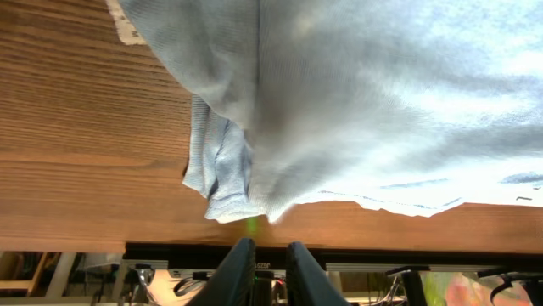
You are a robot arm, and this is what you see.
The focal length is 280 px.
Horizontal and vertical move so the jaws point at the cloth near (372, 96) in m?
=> right by 0.038 and up by 0.046
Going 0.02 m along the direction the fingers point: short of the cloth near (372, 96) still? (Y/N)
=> Y.
